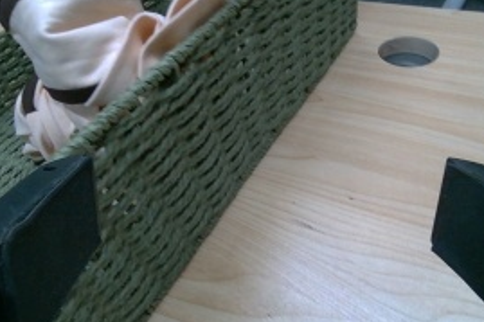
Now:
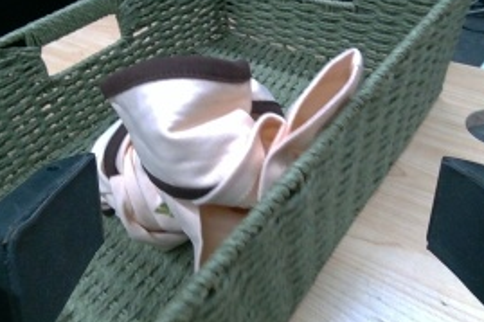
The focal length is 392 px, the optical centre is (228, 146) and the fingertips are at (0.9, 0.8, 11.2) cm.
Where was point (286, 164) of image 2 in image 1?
[162, 55]
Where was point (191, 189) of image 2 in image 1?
[79, 89]
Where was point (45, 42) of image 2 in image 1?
out of view
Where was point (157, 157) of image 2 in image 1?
[43, 62]
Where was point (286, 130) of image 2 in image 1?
[162, 27]
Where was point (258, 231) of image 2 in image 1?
[132, 108]
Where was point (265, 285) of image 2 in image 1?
[161, 174]
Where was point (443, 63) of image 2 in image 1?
out of view
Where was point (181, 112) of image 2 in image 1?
[58, 14]
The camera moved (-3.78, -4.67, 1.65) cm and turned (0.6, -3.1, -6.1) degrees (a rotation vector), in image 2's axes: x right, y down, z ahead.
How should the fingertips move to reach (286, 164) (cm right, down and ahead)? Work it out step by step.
Match in image 1: (162, 55)
Lens distortion: small
With the camera's turn undone = (162, 55) rotated by (-0.6, 3.1, 6.1) degrees = (193, 55)
Disparity in y = 55 - 164 = -109 px
Pixels from centre = 55 - 146 = -91 px
Depth = (focal length × move down - pixels from centre × move ahead) / disparity = (392 × (-4.67) - (-91) × 1.65) / (-109) = (-1830.64 - (-150.15)) / (-109) = -1680.49 / (-109) = 15.4 cm
Right of the camera = (x - centre x) × depth / focal length = (286 - 228) × 15.4 / 392 = 2.3 cm
Down from the camera = (y - centre y) × depth / focal length = (164 - 146) × 15.4 / 392 = 0.7 cm
Offset = (right, down, depth) - fingertips = (2.3, 0.7, 15.4) - (0.9, 0.8, 11.2) = (1.4, -0.1, 4.2) cm
Between the fingers? no
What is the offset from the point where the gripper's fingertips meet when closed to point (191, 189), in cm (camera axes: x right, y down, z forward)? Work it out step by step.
Match in image 1: (79, 89)
Lens distortion: small
With the camera's turn undone = (79, 89) rotated by (-0.6, 3.1, 6.1) degrees = (109, 80)
Disparity in y = 80 - 189 = -109 px
Pixels from centre = 80 - 146 = -66 px
Depth = (focal length × move down - pixels from centre × move ahead) / disparity = (392 × (-4.67) - (-66) × 1.65) / (-109) = (-1830.64 - (-108.9)) / (-109) = -1721.74 / (-109) = 15.8 cm
Right of the camera = (x - centre x) × depth / focal length = (191 - 228) × 15.8 / 392 = -1.5 cm
Down from the camera = (y - centre y) × depth / focal length = (189 - 146) × 15.8 / 392 = 1.7 cm
Offset = (right, down, depth) - fingertips = (-1.5, 1.7, 15.8) - (0.9, 0.8, 11.2) = (-2.4, 0.9, 4.6) cm
Between the fingers? no
